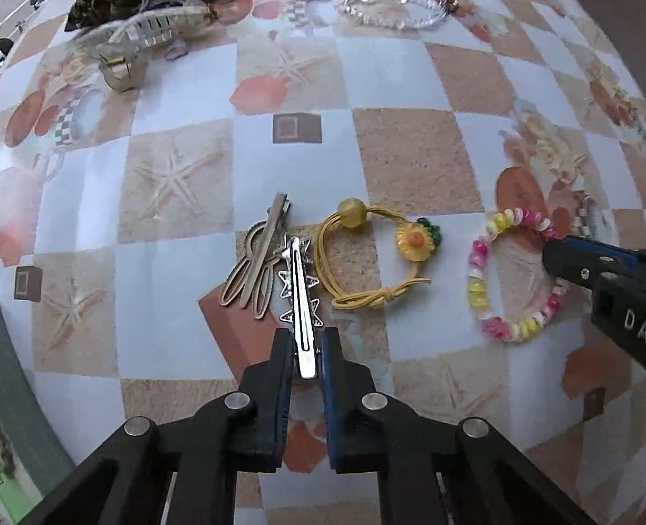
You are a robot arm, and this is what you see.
distance camera to pixel <176, 238> = 144 mm
camera depth of the sunflower at <378, 257> = 149 mm
pixel <537, 227> z distance from camera = 155 mm
